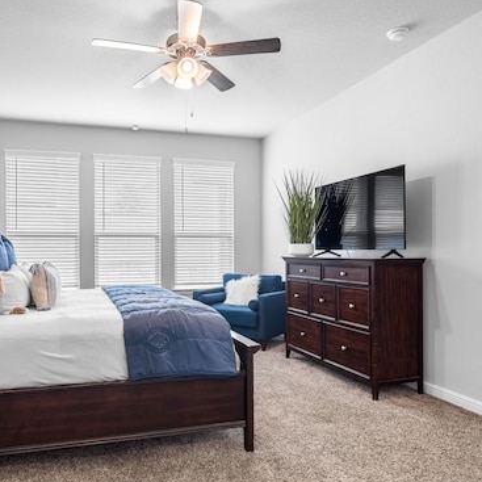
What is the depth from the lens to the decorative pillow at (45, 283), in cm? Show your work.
Edge pixels: (45, 261), (45, 310)
Actual size across the view ≈ 30.2 cm
Size in pixels = 310 − 261 = 49 px
Focal length ≈ 420 px
Depth = focal length × actual size / size in pixels = 420 × 30.2 / 49 = 258.9 cm
